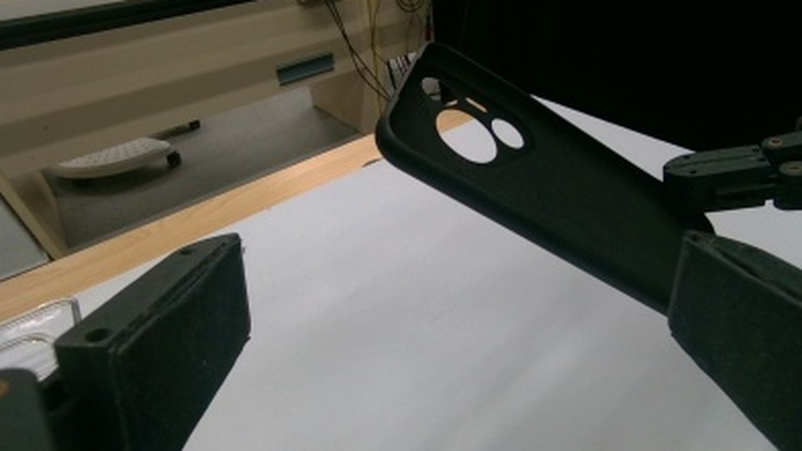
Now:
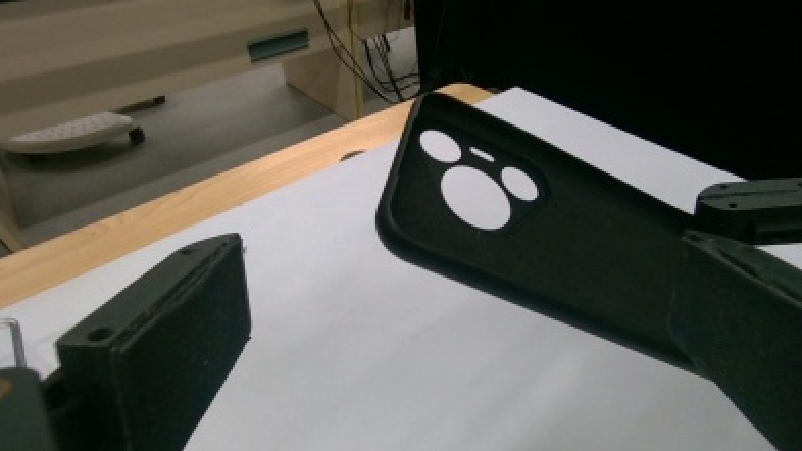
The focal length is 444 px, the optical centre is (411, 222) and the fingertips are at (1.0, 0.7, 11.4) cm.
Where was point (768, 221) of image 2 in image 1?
[726, 184]
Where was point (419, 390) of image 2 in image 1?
[428, 371]
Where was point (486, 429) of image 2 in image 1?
[489, 405]
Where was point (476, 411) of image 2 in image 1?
[481, 388]
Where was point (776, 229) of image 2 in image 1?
[733, 191]
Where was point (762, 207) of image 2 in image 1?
[719, 171]
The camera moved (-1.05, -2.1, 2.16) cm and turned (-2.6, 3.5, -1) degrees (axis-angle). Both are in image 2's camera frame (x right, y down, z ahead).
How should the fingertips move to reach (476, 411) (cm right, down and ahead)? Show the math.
In image 1: (481, 388)
Lens distortion: small
With the camera's turn undone = (481, 388) rotated by (2.6, -3.5, 1) degrees = (450, 365)
Shift in y = 365 - 411 = -46 px
Pixels from centre = 365 - 222 = 143 px
Depth = (focal length * move down - pixels from centre * move ahead) / shift = (444 * (-2.1) - 143 * 2.16) / (-46) = (-932.4 - 308.88) / (-46) = -1241.28 / (-46) = 27.0 cm
Right of the camera = (x - centre x) * depth / focal length = (476 - 411) * 27.0 / 444 = 4.0 cm
Down from the camera = (y - centre y) * depth / focal length = (411 - 222) * 27.0 / 444 = 11.5 cm
Offset = (right, down, depth) - fingertips = (4.0, 11.5, 27.0) - (1.0, 0.7, 11.4) = (3.0, 10.8, 15.6) cm
Between the fingers? no
